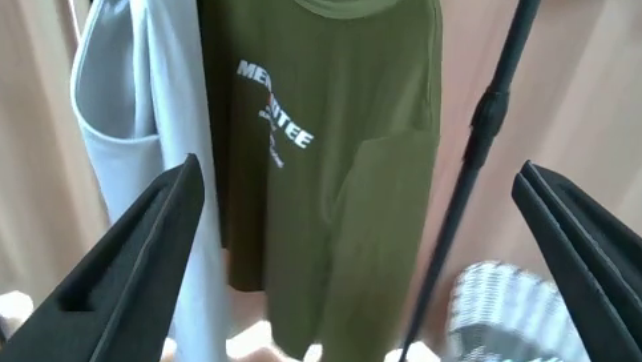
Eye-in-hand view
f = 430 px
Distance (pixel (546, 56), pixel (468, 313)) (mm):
496
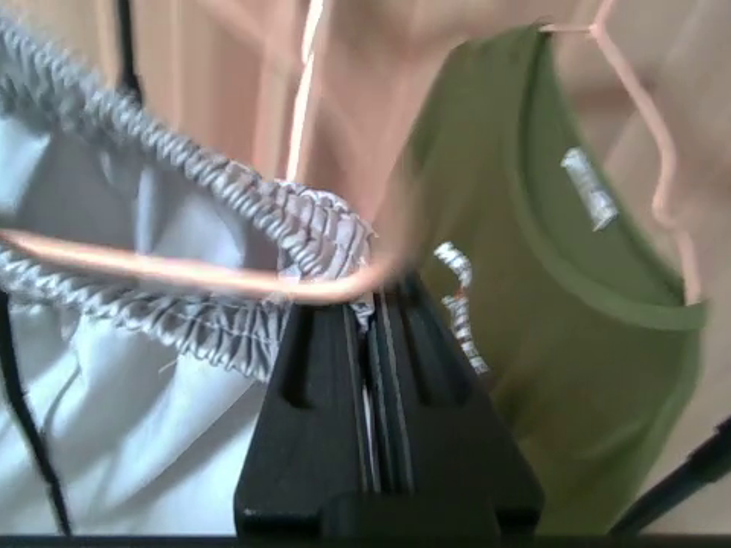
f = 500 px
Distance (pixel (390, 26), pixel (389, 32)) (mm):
7
